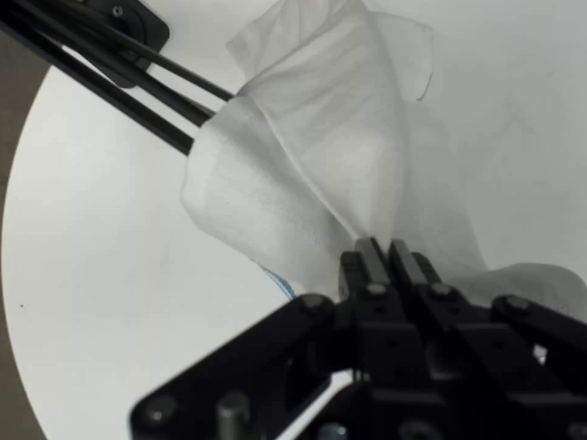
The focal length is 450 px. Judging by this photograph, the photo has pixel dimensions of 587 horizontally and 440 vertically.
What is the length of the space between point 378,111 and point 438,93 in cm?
24.7

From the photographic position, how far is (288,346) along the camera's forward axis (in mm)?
104

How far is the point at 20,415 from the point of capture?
5.157 ft

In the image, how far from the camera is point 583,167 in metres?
0.413

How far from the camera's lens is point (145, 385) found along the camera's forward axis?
1.737 ft

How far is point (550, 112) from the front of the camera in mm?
408

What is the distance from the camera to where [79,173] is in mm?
488

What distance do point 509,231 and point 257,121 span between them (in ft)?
1.077

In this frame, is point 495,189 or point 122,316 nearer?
point 495,189

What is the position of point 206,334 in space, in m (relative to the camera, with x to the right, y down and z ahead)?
(-0.097, 0.129, 0.506)

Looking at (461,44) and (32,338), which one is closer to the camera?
(461,44)

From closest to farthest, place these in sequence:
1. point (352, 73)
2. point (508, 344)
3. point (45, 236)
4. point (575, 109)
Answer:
point (508, 344) < point (352, 73) < point (575, 109) < point (45, 236)

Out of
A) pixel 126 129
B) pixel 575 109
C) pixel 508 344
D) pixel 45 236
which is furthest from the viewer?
pixel 45 236

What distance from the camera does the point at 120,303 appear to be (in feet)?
1.679

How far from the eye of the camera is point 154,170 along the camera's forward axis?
474 mm

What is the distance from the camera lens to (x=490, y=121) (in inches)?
16.40

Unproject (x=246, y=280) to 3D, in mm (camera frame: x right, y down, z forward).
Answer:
(-51, 66, 487)

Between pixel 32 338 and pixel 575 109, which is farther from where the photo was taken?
pixel 32 338

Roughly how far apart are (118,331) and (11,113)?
109.8cm

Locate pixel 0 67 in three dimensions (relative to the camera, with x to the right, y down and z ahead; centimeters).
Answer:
(-83.0, -43.3, 128.3)

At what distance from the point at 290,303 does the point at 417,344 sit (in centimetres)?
3.7

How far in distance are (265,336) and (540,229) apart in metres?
0.405

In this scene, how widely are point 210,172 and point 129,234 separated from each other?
1.083 feet
